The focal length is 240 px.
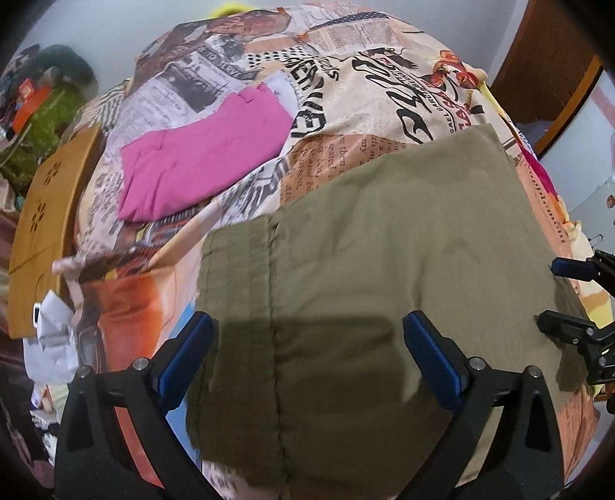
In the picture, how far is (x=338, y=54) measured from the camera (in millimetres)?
365

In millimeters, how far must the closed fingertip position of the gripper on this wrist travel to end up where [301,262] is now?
27

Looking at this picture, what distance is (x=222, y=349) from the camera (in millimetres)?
115

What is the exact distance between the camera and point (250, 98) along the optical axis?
0.278 m

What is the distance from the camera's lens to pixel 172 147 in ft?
0.899

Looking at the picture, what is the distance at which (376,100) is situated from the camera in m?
0.229

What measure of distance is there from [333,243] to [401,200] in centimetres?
6.6

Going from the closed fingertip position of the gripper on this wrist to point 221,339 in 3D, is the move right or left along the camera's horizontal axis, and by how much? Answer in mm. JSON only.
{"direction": "left", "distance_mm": 48}

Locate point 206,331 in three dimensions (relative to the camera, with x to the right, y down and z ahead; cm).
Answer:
(-4.6, 3.8, 9.5)

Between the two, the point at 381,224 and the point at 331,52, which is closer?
the point at 381,224

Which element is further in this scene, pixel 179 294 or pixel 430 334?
pixel 179 294

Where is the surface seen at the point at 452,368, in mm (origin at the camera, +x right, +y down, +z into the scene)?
(50, 42, 63)

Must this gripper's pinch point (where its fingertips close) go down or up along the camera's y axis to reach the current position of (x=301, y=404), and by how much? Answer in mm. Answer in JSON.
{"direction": "down", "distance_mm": 40}

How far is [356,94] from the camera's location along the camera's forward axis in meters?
0.238

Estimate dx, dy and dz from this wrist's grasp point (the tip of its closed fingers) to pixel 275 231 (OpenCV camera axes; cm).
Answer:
(-2.2, -4.6, 2.5)

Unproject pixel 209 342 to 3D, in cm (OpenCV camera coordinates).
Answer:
(-4.6, 4.4, 9.7)

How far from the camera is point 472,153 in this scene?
0.220 m

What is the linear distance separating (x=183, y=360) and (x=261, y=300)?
6.1 cm

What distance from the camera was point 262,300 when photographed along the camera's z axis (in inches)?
5.08

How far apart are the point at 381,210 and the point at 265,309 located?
0.101 meters

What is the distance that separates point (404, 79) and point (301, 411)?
16.11 inches

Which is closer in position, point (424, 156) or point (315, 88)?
point (424, 156)

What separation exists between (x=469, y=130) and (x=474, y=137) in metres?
0.012

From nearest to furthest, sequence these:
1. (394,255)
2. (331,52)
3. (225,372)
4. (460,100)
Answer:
(225,372)
(394,255)
(460,100)
(331,52)

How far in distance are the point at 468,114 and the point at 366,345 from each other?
0.392 meters

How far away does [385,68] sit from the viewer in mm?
279

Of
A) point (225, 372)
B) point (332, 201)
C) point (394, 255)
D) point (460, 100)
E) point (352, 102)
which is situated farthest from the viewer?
point (460, 100)
